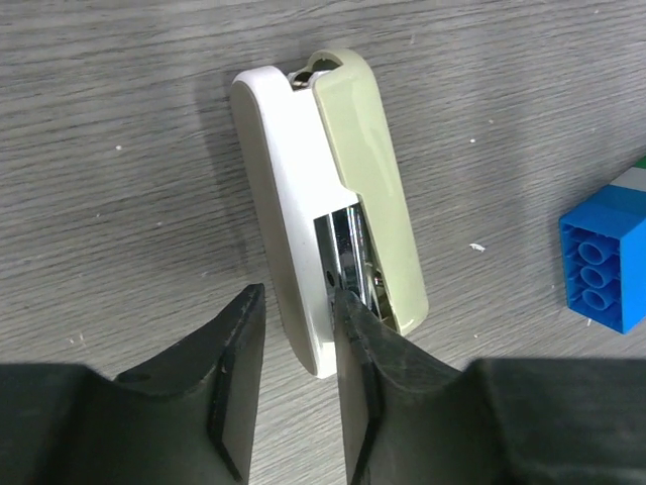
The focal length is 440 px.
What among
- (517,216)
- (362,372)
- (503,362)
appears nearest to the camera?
(503,362)

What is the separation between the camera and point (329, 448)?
206 mm

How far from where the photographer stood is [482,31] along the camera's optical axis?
6.69 inches

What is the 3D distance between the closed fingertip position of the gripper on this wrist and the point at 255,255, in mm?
21

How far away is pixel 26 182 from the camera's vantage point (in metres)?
0.12

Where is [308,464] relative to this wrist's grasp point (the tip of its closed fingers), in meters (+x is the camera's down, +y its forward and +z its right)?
(0.085, 0.054, 0.003)

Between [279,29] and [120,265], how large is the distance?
0.09m

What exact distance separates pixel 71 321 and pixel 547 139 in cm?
21.0

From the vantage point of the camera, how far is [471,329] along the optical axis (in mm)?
226

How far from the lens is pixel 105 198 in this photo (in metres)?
0.13

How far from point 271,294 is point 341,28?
96 millimetres

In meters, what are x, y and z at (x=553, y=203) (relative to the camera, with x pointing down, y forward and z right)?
(-0.020, 0.223, 0.116)

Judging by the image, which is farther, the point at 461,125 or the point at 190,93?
the point at 461,125

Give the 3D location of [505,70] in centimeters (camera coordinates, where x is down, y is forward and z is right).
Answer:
(-7.1, 18.1, 7.4)

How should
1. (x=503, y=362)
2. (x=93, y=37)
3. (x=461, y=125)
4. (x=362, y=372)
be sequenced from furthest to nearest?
(x=461, y=125) > (x=93, y=37) > (x=362, y=372) > (x=503, y=362)

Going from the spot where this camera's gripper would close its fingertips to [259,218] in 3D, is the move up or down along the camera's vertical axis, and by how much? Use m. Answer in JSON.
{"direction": "up", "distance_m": 0.026}

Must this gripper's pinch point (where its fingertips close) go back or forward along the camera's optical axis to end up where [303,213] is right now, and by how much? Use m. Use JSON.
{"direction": "back", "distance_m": 0.024}

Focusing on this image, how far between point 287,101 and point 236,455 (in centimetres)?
8.5

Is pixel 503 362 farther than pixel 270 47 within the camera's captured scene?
No

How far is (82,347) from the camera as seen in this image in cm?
13.7

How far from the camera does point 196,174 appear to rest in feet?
0.45

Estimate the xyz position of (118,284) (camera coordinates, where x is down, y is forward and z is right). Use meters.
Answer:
(0.013, 0.136, -0.065)

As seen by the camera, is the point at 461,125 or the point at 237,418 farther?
the point at 461,125

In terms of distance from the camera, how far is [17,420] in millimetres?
30

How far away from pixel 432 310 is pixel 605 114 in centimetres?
13.0

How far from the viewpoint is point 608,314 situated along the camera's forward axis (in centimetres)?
24.0
